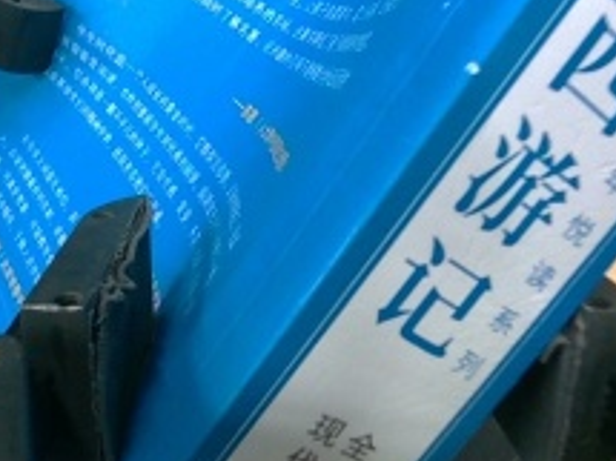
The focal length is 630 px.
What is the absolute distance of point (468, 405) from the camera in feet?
0.23

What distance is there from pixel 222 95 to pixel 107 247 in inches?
2.11

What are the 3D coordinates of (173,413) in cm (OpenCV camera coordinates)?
(-1.5, 2.1, 7.0)

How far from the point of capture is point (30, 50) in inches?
6.16

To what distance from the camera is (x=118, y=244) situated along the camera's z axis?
0.07 metres

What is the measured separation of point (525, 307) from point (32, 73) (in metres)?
0.15

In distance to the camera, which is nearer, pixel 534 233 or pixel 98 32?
pixel 534 233

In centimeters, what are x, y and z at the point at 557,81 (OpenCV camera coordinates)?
(2.2, -1.3, 5.7)

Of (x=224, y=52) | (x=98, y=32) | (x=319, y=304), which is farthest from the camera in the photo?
(x=98, y=32)

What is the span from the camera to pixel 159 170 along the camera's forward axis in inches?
4.97

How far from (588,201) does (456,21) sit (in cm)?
2.2

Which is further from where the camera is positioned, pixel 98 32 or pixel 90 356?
pixel 98 32

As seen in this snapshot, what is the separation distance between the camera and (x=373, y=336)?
64 millimetres

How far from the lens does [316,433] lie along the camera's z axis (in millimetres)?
67

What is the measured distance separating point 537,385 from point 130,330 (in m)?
0.05

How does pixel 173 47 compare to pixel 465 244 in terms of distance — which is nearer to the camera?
pixel 465 244

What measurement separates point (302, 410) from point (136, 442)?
0.02m

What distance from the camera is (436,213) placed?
0.06m

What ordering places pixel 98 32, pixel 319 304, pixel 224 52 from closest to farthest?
pixel 319 304 < pixel 224 52 < pixel 98 32

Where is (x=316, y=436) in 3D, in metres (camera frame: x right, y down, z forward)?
(0.001, 0.022, 0.067)

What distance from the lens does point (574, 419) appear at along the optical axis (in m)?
0.08

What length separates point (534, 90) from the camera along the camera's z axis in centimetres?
5.7

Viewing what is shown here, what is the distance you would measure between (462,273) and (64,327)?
40mm
